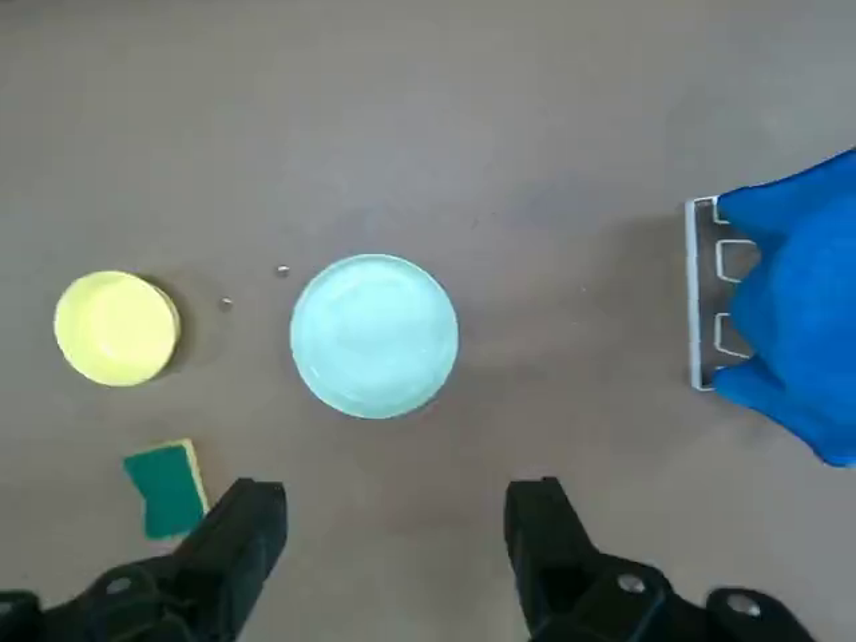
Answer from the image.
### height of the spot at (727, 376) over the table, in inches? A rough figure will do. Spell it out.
Three inches

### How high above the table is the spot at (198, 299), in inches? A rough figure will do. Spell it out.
Zero inches

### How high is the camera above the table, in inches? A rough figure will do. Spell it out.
Twenty-three inches

